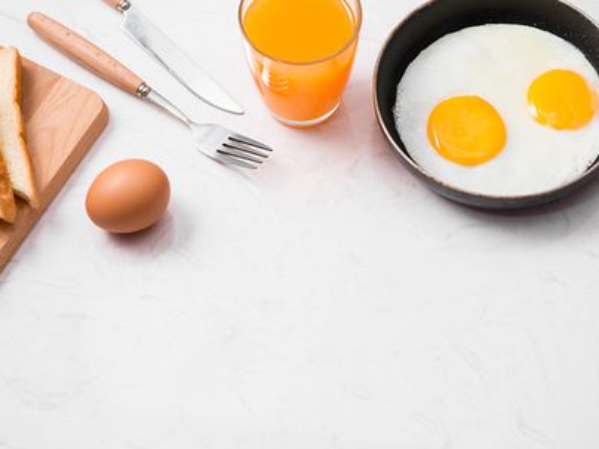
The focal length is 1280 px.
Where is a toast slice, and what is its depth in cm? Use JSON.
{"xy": [8, 116], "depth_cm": 90.4}
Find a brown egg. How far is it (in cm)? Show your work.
Position in the image: (128, 196)
Edges: (88, 214), (166, 180)
Apparent span = sqrt((166 - 88)**2 + (214 - 180)**2) = 85 px
Real span ~ 5.7 cm
Distance from the camera = focal length * real span / apparent span = 1280 * 5.7 / 85 = 85.8 cm
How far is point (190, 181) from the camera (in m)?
0.916
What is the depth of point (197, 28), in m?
0.970
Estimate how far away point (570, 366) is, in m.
0.845
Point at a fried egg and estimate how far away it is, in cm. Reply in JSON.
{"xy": [501, 110], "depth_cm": 89.3}
